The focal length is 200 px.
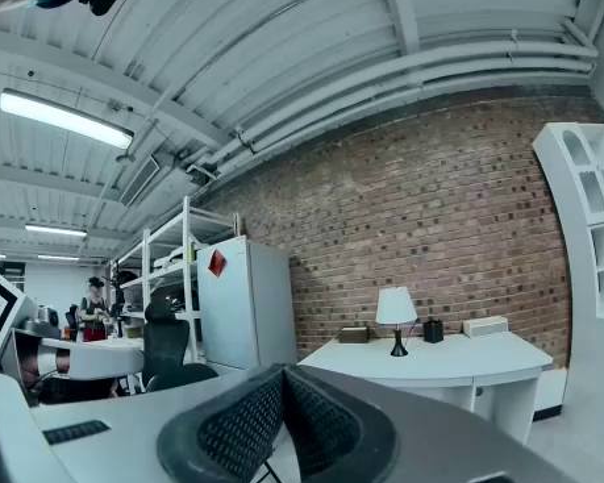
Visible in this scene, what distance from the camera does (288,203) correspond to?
183.5cm

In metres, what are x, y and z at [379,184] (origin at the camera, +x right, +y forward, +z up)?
(0.599, 1.492, 0.442)

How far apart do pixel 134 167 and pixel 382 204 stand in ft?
9.602

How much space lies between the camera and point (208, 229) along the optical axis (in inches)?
73.78

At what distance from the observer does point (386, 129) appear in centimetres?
153.3

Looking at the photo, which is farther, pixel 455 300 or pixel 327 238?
pixel 327 238

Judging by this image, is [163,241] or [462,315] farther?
[163,241]

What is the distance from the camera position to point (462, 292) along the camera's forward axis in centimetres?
110.7

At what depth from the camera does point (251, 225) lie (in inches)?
78.66

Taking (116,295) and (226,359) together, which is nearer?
(226,359)

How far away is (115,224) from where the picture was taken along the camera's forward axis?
10.538ft

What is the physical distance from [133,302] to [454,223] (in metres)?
4.530

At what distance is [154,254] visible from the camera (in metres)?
2.272

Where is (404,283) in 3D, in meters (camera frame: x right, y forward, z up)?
(0.719, 1.293, -0.279)

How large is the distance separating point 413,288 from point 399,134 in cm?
120.2

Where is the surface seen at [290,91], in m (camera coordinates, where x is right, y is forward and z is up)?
(-0.085, 1.668, 1.415)

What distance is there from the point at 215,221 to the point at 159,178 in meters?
1.162

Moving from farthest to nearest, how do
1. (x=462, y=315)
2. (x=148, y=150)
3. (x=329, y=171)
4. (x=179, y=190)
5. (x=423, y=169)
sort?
(x=179, y=190)
(x=148, y=150)
(x=329, y=171)
(x=423, y=169)
(x=462, y=315)

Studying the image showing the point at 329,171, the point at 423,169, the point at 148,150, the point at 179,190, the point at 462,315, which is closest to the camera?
the point at 462,315

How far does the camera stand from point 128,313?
6.770 feet

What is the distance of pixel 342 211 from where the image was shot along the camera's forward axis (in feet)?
5.224

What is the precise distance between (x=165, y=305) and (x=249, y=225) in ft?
3.712

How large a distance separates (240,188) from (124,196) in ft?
5.876
